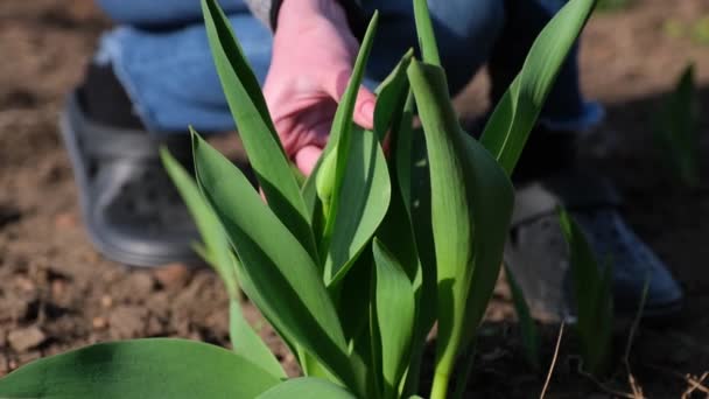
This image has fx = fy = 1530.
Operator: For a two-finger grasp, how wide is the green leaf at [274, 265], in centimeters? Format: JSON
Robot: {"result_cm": 4.4}
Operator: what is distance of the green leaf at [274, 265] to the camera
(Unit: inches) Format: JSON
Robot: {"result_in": 38.4}
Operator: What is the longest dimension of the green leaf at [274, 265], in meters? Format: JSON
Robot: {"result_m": 0.190}
